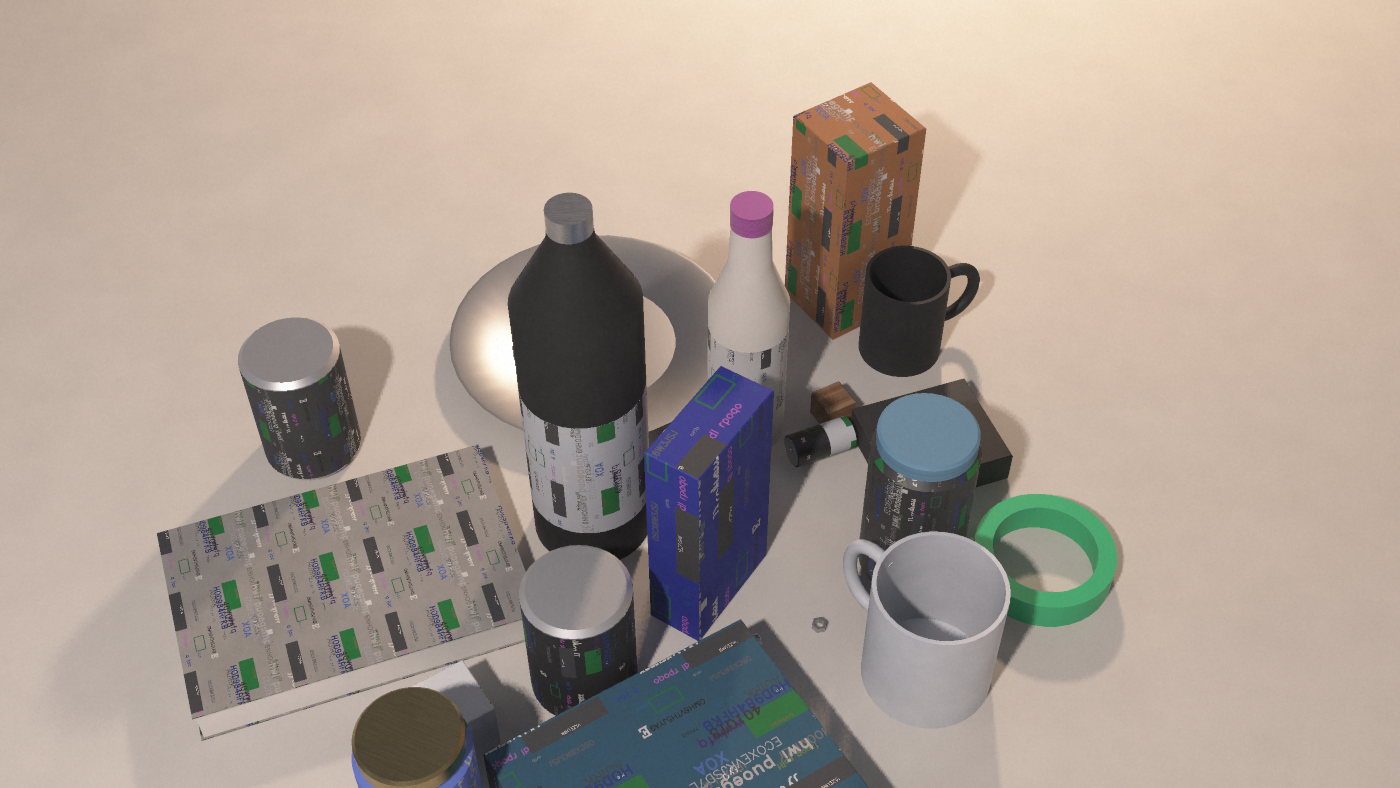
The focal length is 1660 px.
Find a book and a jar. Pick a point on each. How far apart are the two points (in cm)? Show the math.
Book: pixel (341, 590), depth ~ 117.0 cm
Jar: pixel (920, 471), depth ~ 109.2 cm
Gap in the image plane ~ 40.8 cm
Depth gap = 117.0 - 109.2 = 7.8 cm
Distance = sqrt(gap in the image plane**2 + depth gap**2) = sqrt(40.8**2 + 7.8**2) = 41.5 cm
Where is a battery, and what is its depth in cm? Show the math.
Location: (820, 441)
Edges: (787, 453), (854, 430)
Size in the image = sqrt((854 - 787)**2 + (453 - 430)**2) = 71 px
Real size ~ 5.6 cm
Distance from the camera = focal length * real size / size in the image = 1660 * 5.6 / 71 = 130.9 cm
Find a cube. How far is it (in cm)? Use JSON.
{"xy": [831, 403], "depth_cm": 129.1}
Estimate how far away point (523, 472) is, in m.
1.279
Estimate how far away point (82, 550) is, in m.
1.230
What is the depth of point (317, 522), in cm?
121.0
